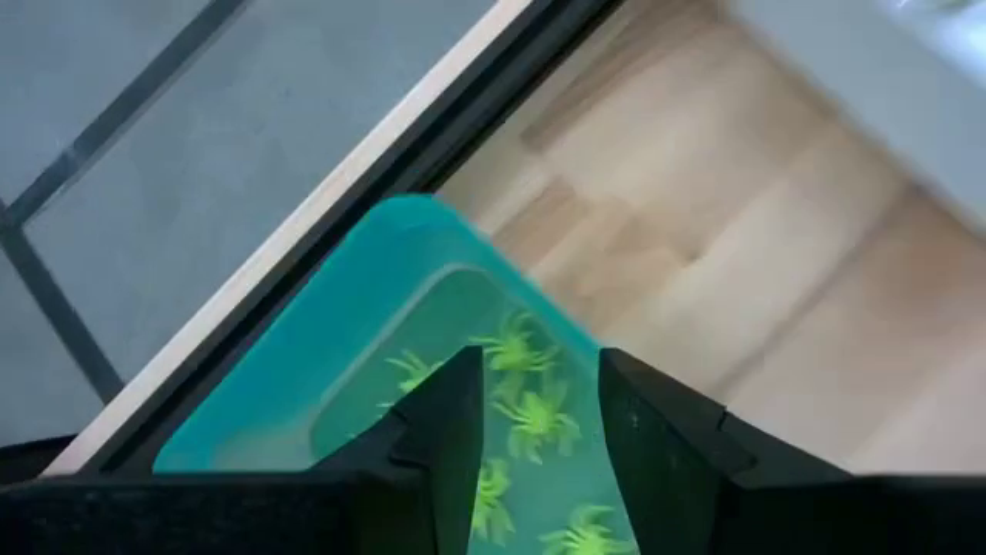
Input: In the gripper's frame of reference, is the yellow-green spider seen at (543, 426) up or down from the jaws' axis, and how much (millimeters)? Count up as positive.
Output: -62
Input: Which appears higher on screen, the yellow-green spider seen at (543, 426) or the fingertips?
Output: the fingertips
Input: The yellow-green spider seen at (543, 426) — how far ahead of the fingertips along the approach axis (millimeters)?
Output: 65
